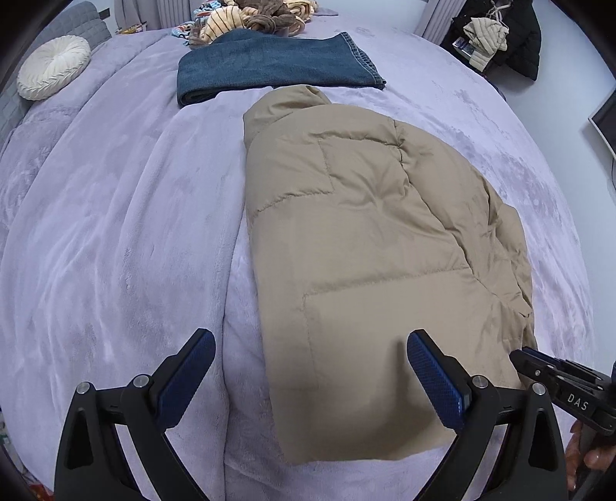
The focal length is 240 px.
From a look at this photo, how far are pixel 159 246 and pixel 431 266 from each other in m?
0.252

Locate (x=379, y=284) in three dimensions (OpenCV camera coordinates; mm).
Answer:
(39, 11, 129)

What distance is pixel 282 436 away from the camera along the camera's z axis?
0.122 meters

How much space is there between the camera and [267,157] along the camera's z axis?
16.9 cm

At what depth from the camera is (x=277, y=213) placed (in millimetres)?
155

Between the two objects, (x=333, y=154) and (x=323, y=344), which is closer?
(x=323, y=344)

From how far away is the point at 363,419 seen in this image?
10.6cm

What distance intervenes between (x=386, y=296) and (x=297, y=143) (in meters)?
0.122

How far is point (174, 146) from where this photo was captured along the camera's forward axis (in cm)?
26.8

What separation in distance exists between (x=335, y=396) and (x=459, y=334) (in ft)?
0.262

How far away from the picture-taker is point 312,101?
0.587ft

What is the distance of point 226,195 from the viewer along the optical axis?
259 millimetres

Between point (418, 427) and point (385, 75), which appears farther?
point (385, 75)

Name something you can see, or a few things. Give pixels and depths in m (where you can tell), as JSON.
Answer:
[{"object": "purple bed", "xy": [115, 231], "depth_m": 0.214}, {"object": "round white cushion", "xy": [53, 66]}, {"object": "jeans", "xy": [269, 69], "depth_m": 0.349}, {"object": "tan jacket", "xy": [366, 251], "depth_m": 0.136}]

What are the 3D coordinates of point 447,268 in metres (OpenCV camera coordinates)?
(0.088, 0.002, 0.136)

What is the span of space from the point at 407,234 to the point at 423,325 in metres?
0.057

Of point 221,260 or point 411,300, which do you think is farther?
point 221,260

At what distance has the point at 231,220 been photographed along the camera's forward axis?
24.6 centimetres
